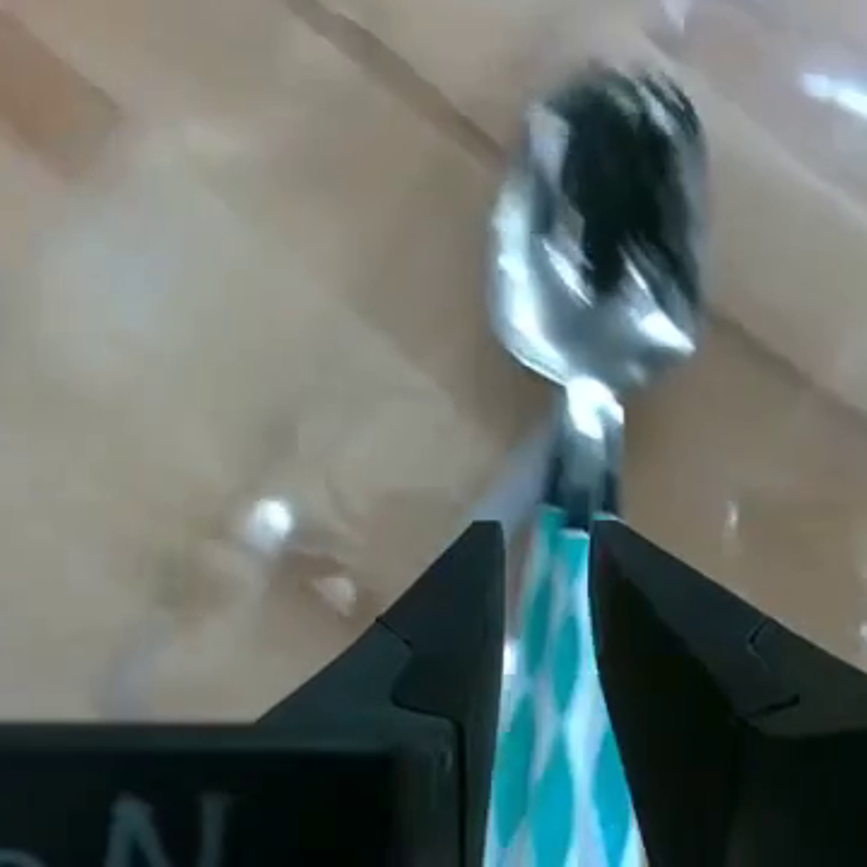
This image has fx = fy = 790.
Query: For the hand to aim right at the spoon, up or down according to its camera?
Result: up
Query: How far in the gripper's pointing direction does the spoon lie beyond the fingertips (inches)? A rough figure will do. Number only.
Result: 2
